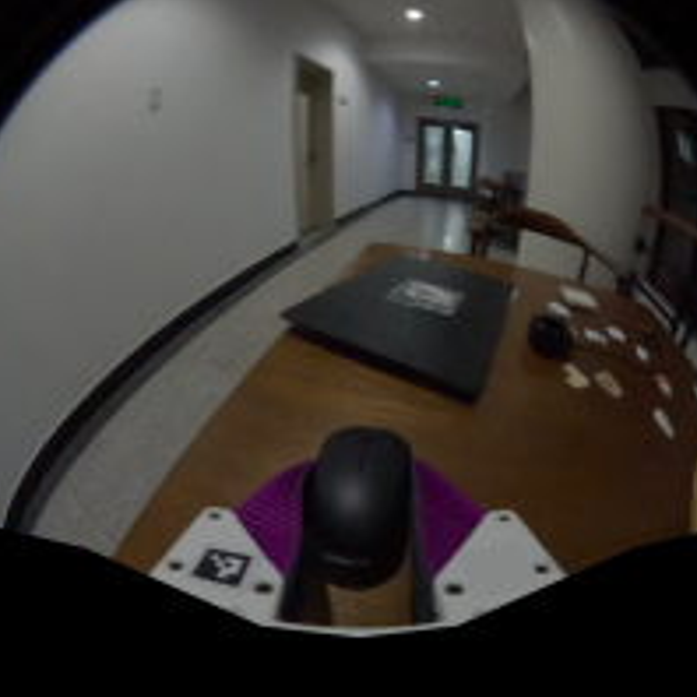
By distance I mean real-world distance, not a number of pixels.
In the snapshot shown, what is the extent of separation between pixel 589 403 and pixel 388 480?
25.1 cm

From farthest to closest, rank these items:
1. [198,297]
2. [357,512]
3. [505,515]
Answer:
[198,297] → [357,512] → [505,515]

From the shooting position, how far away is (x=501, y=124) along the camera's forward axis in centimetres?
455.0

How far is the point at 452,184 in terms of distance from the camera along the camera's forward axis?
581.9 cm

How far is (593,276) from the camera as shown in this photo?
103.5 cm

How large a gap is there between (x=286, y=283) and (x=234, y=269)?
0.424 metres

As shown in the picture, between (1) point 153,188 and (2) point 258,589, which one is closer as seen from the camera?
(2) point 258,589

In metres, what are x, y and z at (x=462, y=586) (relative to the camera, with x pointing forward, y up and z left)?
(0.059, -0.063, -0.030)

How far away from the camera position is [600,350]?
0.304 meters

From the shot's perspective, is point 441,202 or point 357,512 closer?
point 357,512

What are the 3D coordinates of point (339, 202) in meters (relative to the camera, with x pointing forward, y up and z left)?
(3.679, 1.892, 0.126)

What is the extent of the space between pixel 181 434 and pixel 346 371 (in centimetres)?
110.8

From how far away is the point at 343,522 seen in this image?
0.360ft

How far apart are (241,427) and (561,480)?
25.5 centimetres

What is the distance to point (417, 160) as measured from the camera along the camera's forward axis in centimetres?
574.6

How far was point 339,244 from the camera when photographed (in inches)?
122.01

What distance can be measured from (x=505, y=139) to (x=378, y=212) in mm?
3640

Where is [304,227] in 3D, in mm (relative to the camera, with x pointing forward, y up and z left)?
(3423, 1434, 526)

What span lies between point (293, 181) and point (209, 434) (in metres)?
2.890

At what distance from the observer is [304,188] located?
124.95 inches

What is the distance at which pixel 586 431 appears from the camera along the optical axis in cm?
20.8

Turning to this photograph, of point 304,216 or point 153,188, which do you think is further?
point 304,216

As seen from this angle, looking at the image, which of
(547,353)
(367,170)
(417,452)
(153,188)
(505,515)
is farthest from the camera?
(367,170)
